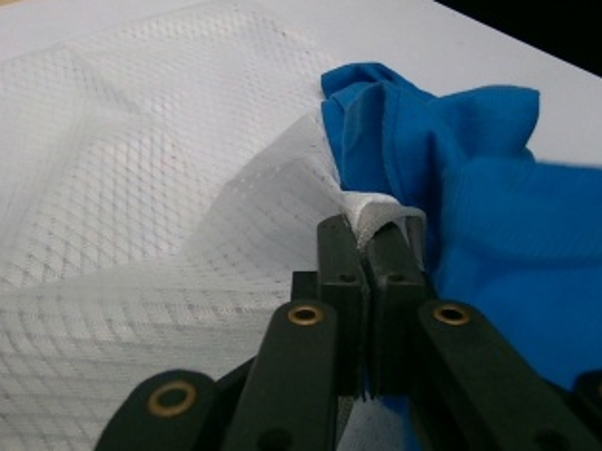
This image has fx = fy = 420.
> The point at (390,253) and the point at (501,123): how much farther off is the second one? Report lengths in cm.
7.4 cm.
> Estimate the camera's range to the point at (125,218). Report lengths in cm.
19.1 cm.
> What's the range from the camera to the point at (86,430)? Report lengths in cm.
14.0 cm.
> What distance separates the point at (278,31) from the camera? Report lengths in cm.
30.7 cm.
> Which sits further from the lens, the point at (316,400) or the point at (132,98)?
The point at (132,98).
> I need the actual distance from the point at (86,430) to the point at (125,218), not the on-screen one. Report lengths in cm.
8.8 cm.
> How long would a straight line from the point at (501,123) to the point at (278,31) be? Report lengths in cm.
20.2 cm.
